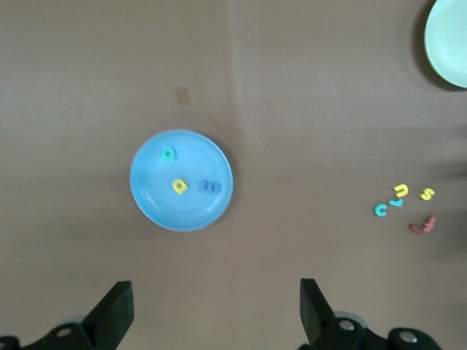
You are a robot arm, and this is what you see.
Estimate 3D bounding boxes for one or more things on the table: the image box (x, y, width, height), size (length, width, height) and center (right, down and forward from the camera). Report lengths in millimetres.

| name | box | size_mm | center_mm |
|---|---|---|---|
| blue plate | [130, 130, 104, 101] | [197, 195, 21] | [-101, 12, 561] |

